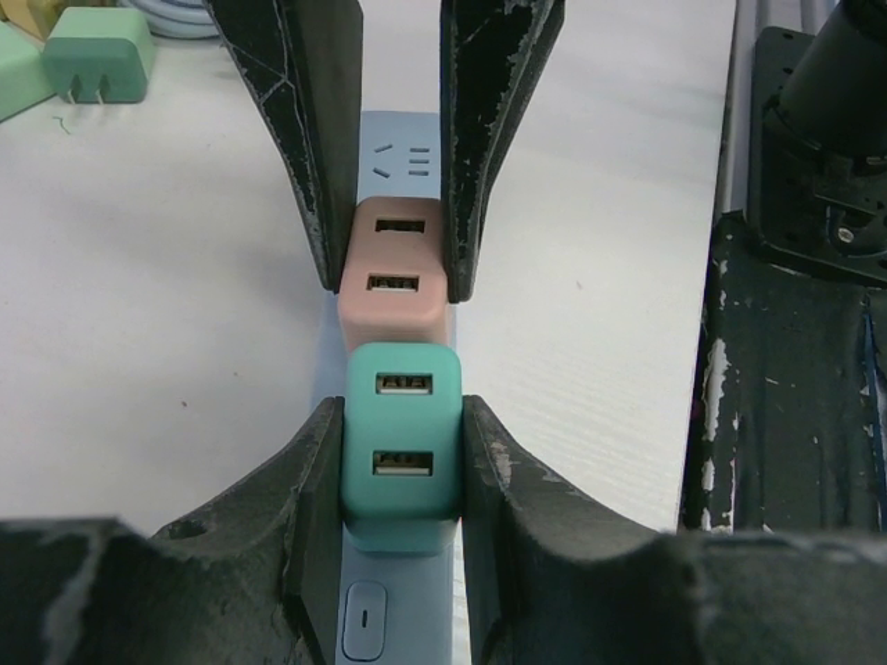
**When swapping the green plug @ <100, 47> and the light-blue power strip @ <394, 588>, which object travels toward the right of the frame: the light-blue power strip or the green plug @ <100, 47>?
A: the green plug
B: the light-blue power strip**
A

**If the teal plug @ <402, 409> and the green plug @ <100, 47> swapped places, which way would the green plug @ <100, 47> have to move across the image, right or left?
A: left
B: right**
B

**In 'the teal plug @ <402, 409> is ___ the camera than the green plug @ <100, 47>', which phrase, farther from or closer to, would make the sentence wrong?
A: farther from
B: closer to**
A

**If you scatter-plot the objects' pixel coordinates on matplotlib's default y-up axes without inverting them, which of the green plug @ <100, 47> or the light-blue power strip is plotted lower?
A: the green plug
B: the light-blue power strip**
A

